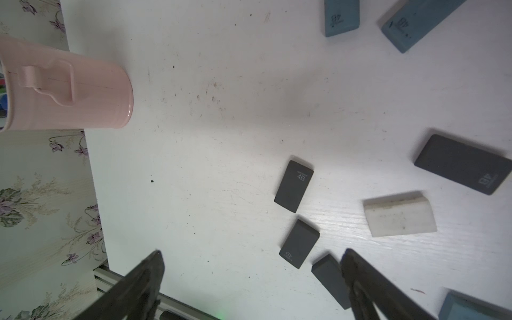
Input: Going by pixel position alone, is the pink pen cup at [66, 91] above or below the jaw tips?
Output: above
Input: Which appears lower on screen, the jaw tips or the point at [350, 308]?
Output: the point at [350, 308]
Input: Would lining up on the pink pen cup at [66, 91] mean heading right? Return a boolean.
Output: false
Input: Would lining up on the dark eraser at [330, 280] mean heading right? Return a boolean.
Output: true
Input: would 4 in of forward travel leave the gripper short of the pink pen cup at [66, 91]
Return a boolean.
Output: true
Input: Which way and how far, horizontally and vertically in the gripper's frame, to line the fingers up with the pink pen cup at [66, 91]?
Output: 20.2 cm left, then 6.0 cm up
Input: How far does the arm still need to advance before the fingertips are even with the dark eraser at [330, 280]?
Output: 4.5 cm
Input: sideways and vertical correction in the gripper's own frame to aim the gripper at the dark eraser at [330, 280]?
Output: 7.6 cm right, then 9.4 cm down
